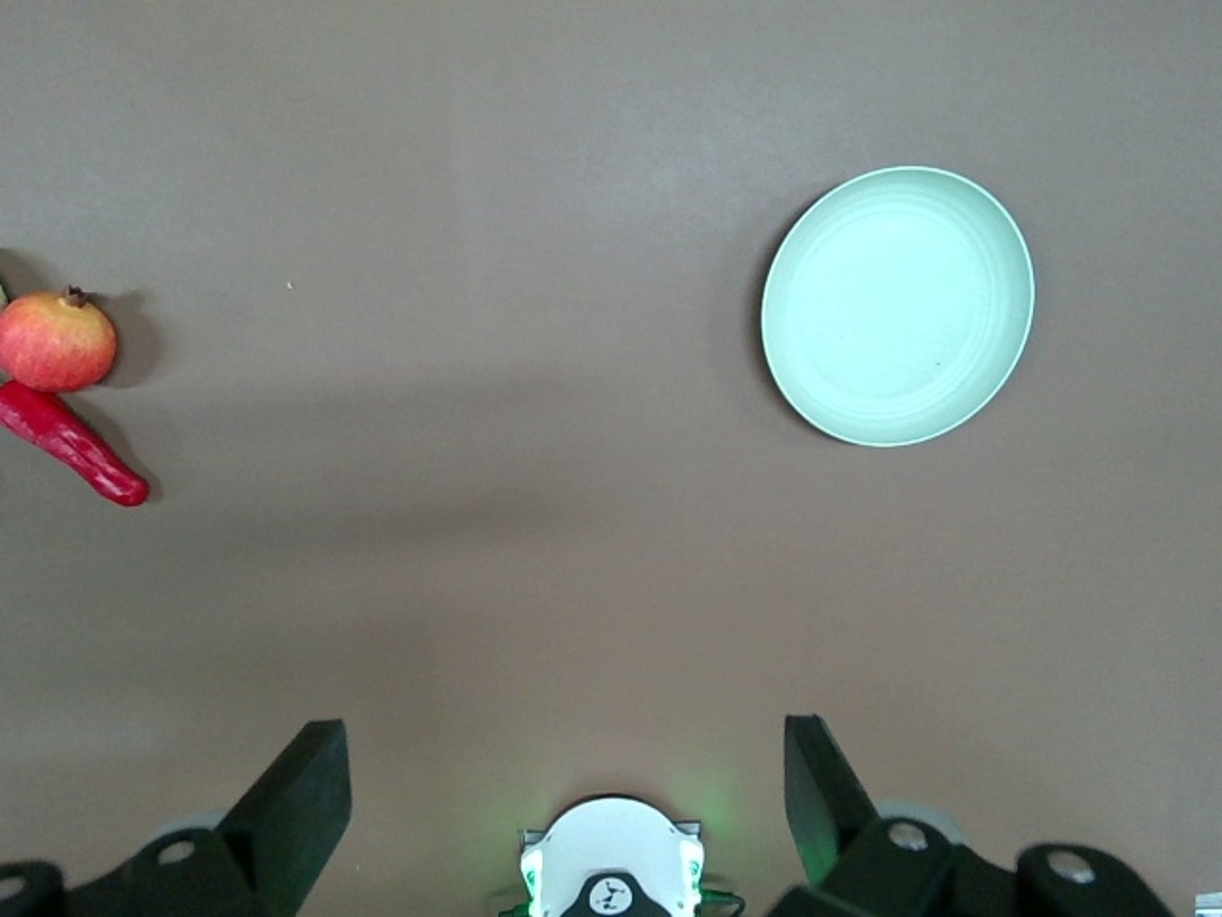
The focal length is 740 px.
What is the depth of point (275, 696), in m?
0.705
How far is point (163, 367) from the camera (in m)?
0.620
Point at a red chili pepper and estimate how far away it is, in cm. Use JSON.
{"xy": [41, 419], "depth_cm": 59.4}
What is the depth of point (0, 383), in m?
0.598
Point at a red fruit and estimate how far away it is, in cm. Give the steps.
Pixel: (58, 339)
Edge pixels: (58, 293), (58, 390)
Apparent span = 390 - 293 = 97 px
Actual span ≈ 7.6 cm
Depth = focal length * actual span / apparent span = 740 * 7.6 / 97 = 58.0 cm
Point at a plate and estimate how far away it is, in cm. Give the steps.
Pixel: (902, 281)
Edge pixels: (898, 167), (898, 444)
Apparent span = 444 - 167 = 277 px
Actual span ≈ 22.4 cm
Depth = focal length * actual span / apparent span = 740 * 22.4 / 277 = 59.8 cm
